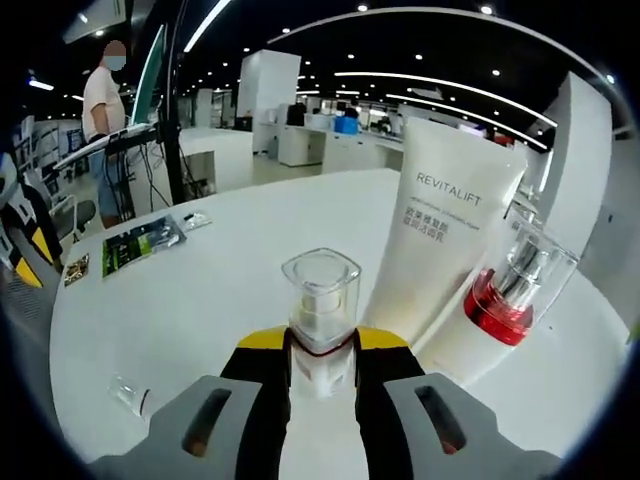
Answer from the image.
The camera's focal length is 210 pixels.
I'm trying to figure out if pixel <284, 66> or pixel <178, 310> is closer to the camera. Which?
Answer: pixel <178, 310>
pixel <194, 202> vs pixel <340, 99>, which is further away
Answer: pixel <340, 99>
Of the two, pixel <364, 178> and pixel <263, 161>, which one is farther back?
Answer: pixel <263, 161>
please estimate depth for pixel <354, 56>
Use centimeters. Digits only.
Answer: 339
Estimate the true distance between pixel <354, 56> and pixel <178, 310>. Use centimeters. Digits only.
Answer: 524
